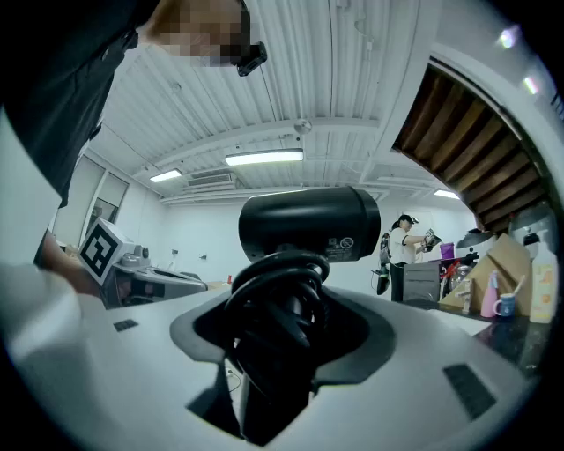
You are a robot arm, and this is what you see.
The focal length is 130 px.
<question>Depth-wise, point (242, 170) or point (264, 136): which comes first?</question>
<answer>point (264, 136)</answer>
<question>I want to know how far point (386, 230) is from point (242, 170).</question>
<answer>approximately 332 cm</answer>
<question>Is point (180, 259) further back in the scene than point (217, 183)? Yes or no?</question>
<answer>yes</answer>
<question>Estimate, in the real 3D scene, the distance from point (217, 183) to point (180, 259).</question>
<answer>approximately 246 cm</answer>
<question>How far away from the viewer does point (386, 230) sit?</question>
<answer>approximately 244 cm</answer>
